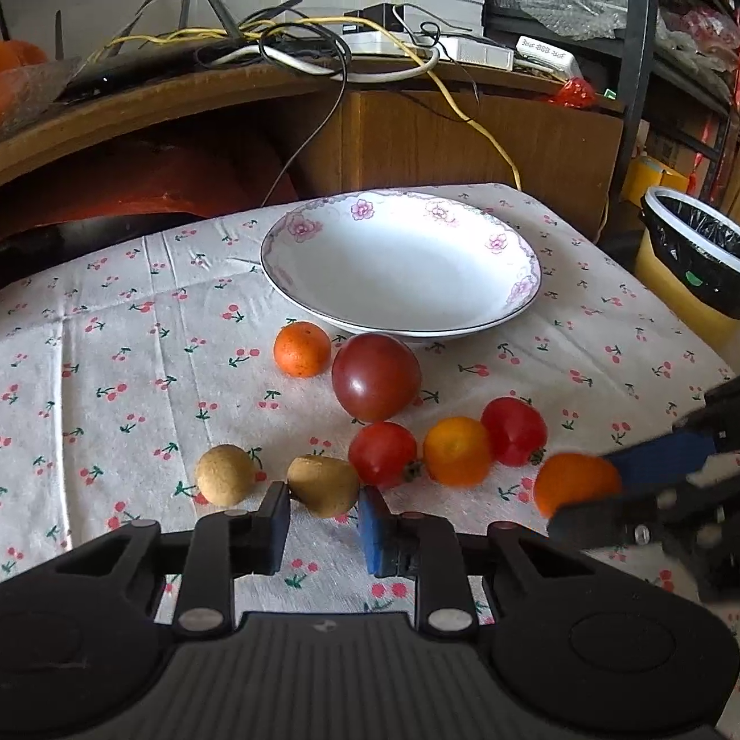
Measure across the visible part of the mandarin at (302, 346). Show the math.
True size: about 3.0 cm
Endpoints: (302, 321), (302, 378)
Size in pixels = 378 - 321 = 57 px
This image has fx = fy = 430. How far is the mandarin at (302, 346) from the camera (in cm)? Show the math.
Depth = focal length * true size / size in pixels = 430 * 3.0 / 57 = 22.6 cm
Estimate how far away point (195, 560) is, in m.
0.081
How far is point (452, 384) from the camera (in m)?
0.219
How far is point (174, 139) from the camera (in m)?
0.363
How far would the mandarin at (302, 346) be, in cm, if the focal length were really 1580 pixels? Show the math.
Depth = focal length * true size / size in pixels = 1580 * 3.0 / 57 = 83.2 cm
